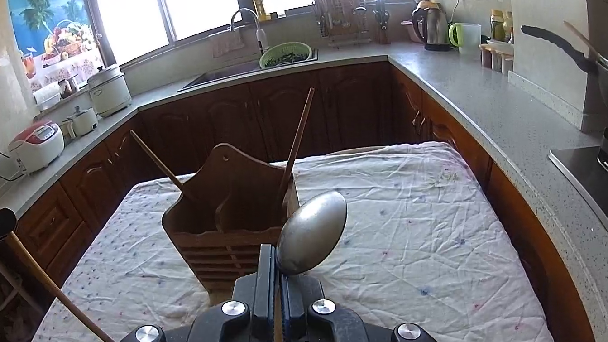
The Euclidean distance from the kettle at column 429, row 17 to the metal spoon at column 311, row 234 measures 146.6 cm.
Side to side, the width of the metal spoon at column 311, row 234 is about 2.0 cm.
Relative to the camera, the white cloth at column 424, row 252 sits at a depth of 32.7 cm.
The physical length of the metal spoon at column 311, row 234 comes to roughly 3.6 cm.
